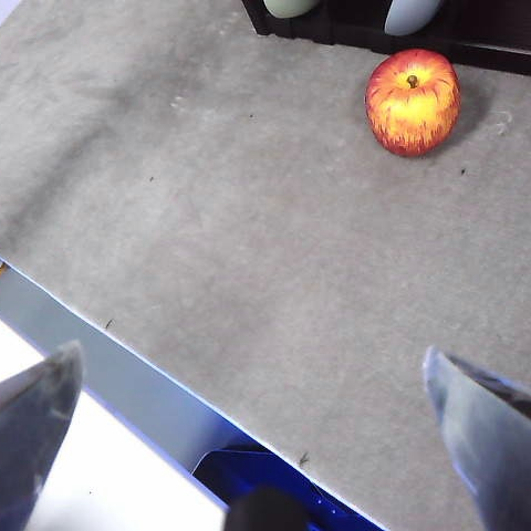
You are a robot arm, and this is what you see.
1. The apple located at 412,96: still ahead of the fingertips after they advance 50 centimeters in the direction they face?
No.
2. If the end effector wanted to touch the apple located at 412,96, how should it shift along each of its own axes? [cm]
11.1 centimeters to the right / 5.4 centimeters up / 26.3 centimeters forward.
